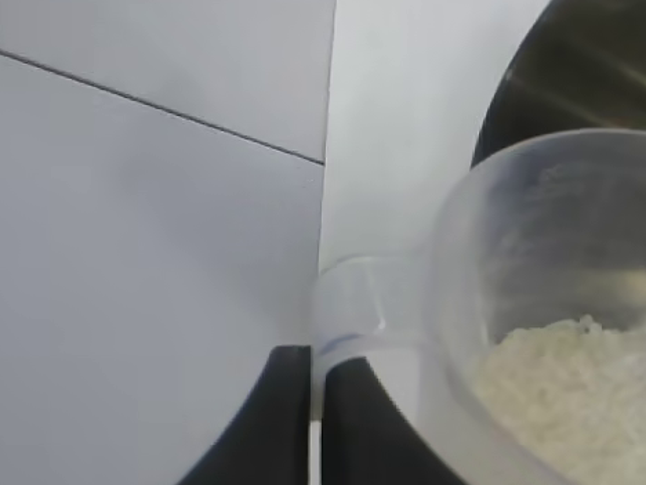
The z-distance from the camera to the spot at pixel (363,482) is 3.1 inches.
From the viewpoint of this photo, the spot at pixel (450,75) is 16.6 inches away.
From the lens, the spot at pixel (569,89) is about 10.0 inches away.
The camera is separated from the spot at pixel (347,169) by 19.4 inches.
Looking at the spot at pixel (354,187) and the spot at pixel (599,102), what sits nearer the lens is the spot at pixel (599,102).
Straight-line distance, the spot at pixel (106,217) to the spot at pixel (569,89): 10.1 inches.
